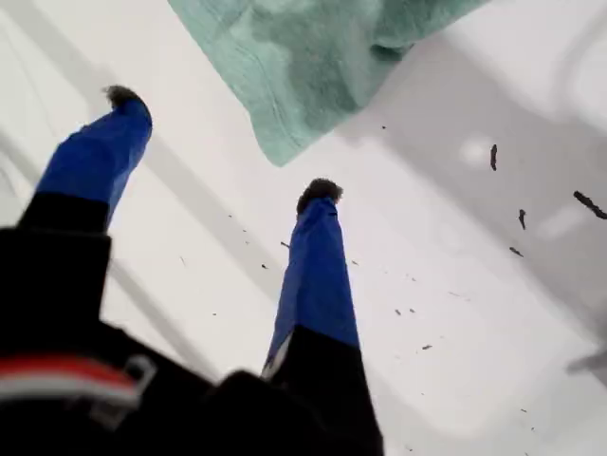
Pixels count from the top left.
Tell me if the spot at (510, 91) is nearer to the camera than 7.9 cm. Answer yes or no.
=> no
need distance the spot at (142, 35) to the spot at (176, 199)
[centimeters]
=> 10.5
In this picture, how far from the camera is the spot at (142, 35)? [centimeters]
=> 26.6
